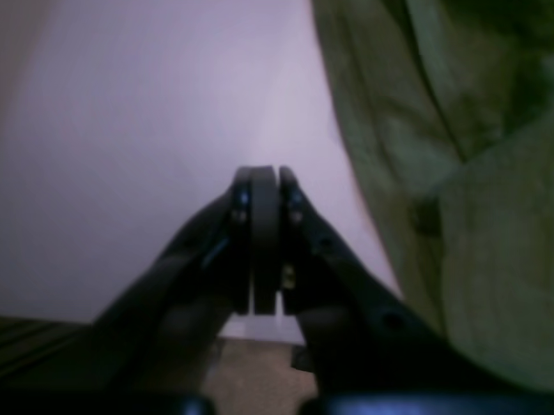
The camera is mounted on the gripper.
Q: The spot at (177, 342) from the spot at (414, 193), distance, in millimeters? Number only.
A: 108
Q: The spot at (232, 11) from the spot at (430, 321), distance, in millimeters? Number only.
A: 155
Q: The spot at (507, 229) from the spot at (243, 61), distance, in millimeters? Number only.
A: 126
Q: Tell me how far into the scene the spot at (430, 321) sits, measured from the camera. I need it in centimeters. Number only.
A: 13.8
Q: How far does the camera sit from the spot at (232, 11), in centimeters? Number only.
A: 15.4
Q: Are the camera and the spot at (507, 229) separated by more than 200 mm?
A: no
